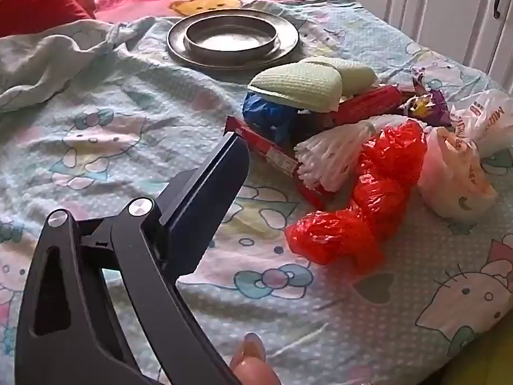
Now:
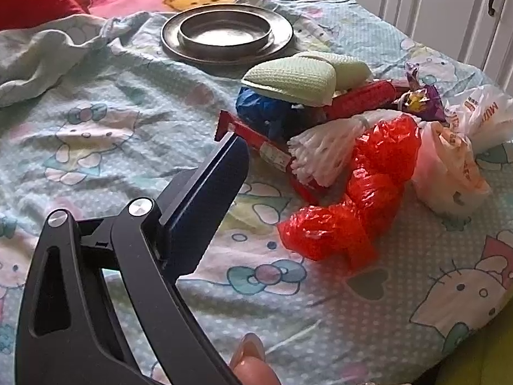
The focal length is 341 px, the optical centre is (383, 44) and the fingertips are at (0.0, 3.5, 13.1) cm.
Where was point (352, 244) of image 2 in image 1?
[358, 248]
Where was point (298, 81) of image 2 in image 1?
[304, 87]
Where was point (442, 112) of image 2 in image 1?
[448, 116]
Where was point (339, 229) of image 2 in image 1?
[346, 233]
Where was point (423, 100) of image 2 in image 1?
[428, 105]
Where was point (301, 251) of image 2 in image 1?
[308, 255]
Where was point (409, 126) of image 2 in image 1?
[415, 132]
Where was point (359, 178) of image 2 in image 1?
[365, 183]
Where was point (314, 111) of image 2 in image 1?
[320, 117]
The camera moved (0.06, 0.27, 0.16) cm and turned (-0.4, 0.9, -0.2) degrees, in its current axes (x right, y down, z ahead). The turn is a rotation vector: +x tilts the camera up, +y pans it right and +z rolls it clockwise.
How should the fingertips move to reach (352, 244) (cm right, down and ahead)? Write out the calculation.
Match in image 1: (358, 248)
Lens distortion: too large to triangulate
Depth by eye ≈ 17.9 cm
Right of the camera ≈ -1.9 cm
Down from the camera ≈ 12.0 cm
From the fingertips = (right, down, depth) − fingertips = (-1.9, 12.0, 17.9) − (0.0, 3.5, 13.1) = (-1.9, 8.5, 4.8) cm
Between the fingers? no
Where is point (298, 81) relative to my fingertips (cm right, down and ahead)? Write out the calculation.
Match in image 1: (304, 87)
Lens distortion: small
With the camera's turn undone = (304, 87) rotated by (0.4, -0.9, 0.2) degrees = (298, 84)
Shift in y = 84 − 81 = 3 px, too small to triangulate
Depth by eye ≈ 26.7 cm
Right of the camera ≈ -6.8 cm
Down from the camera ≈ 3.0 cm
From the fingertips = (right, down, depth) − fingertips = (-6.8, 3.0, 26.7) − (0.0, 3.5, 13.1) = (-6.8, -0.5, 13.6) cm
Between the fingers? no
